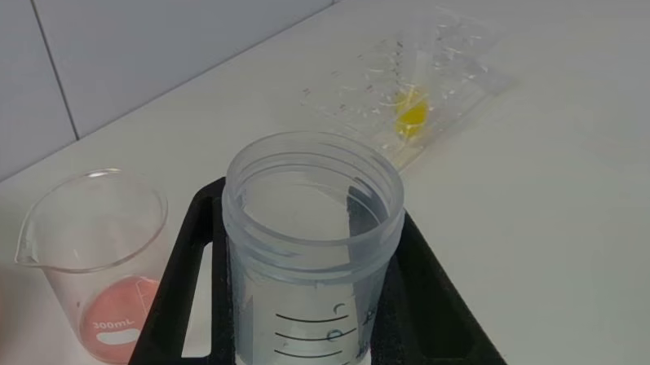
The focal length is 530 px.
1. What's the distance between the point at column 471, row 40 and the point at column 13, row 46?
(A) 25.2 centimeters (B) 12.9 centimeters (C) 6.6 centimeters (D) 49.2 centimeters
D
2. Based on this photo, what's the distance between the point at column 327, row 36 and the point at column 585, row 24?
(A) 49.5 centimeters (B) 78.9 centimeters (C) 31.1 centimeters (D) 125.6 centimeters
C
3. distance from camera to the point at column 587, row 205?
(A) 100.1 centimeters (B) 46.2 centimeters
B
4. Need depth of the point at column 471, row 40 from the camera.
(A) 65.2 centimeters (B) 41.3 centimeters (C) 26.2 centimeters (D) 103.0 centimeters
A
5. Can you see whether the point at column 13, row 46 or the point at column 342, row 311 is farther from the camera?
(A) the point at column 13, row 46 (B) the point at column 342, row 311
A
